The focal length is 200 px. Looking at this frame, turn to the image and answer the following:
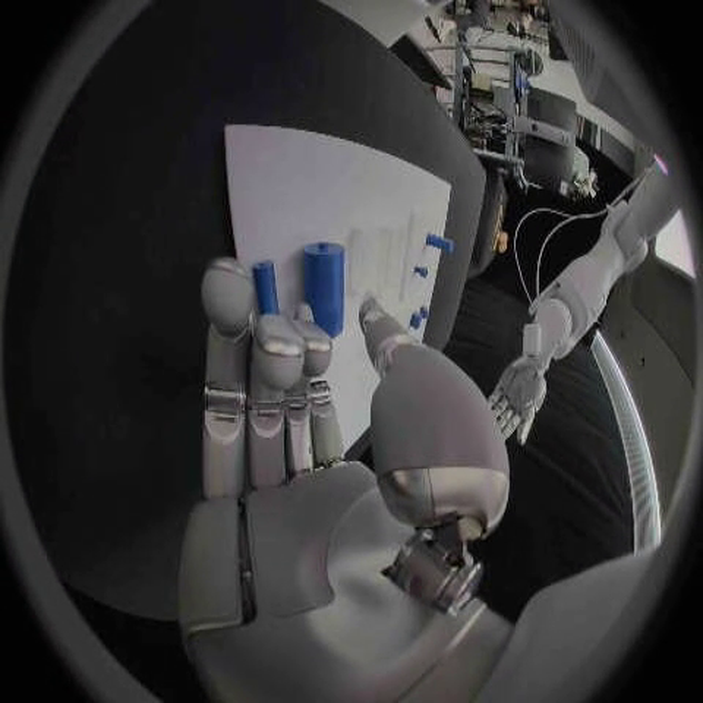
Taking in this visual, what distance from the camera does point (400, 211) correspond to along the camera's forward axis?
8.50 inches

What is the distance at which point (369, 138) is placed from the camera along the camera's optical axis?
0.148 m

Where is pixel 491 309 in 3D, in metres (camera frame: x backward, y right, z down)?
(-1.980, 1.752, -0.400)

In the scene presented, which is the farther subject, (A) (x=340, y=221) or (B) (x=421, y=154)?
(B) (x=421, y=154)

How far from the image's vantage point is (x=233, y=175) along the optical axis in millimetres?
89

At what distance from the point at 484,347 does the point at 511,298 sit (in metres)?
1.869

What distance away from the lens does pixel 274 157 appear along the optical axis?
0.101m

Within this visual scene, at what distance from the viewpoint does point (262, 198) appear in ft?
0.356

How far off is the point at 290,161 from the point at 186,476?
23.2 centimetres

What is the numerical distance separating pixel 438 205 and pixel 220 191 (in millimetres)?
334

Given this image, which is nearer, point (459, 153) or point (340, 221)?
point (340, 221)

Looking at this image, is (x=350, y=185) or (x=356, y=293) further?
(x=356, y=293)

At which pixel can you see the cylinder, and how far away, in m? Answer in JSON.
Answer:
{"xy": [327, 286], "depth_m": 0.139}

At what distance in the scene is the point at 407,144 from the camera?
0.609ft

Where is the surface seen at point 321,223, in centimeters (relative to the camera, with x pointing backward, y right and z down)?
(-14.9, -2.0, -8.4)

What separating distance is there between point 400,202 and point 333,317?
157mm

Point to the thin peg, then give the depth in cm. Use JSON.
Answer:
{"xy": [265, 286], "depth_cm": 12.0}

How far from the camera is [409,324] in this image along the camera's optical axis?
0.353 metres

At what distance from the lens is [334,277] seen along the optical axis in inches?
5.42
